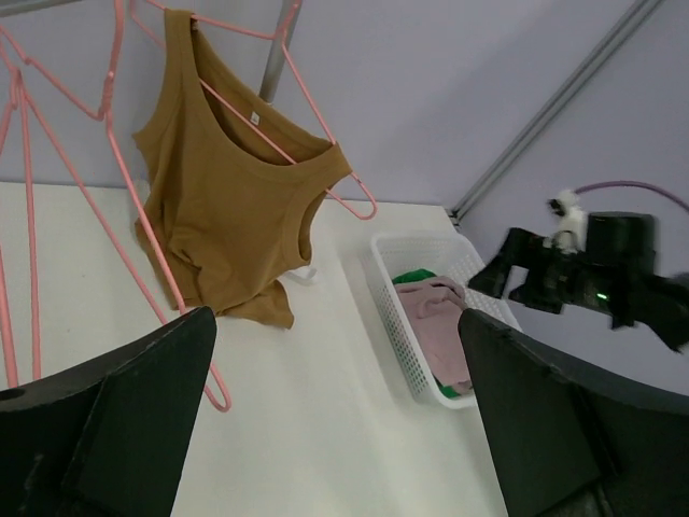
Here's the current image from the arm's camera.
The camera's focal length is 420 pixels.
the rack pole at x=276, y=58 L/R of the gripper: Left
approach-axis distance from the fingertips to the rack pole at x=276, y=58: 0.414 metres
